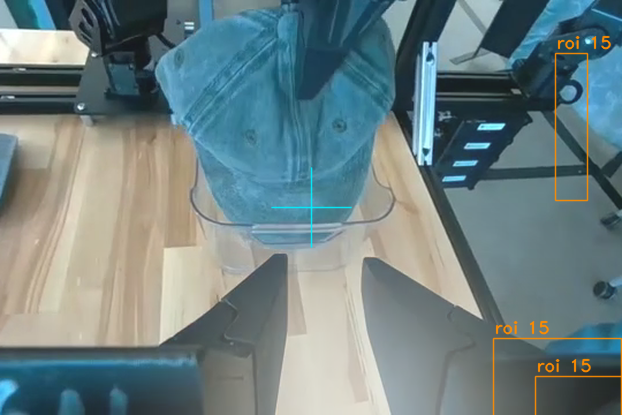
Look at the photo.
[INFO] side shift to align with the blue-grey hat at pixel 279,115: 0.02 metres left
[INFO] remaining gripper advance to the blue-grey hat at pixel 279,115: 0.13 metres
